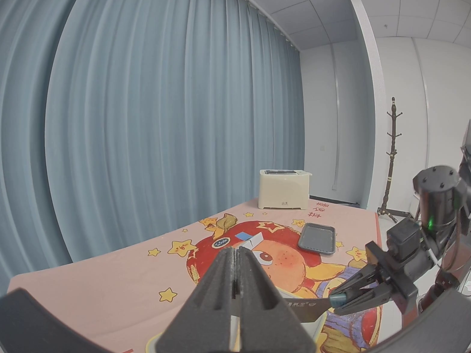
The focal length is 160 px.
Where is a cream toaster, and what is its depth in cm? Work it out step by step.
Location: (283, 188)
Edge pixels: (258, 189), (309, 189)
Apparent size = 309 - 258 = 51 px
Real size ≈ 22.1 cm
Distance from the camera = focal length · real size / apparent size = 160 · 22.1 / 51 = 69.3 cm
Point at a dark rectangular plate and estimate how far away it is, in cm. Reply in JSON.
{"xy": [316, 237], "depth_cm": 42.6}
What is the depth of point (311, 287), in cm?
25.4
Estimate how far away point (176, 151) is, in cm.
100.8
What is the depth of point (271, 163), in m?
1.92
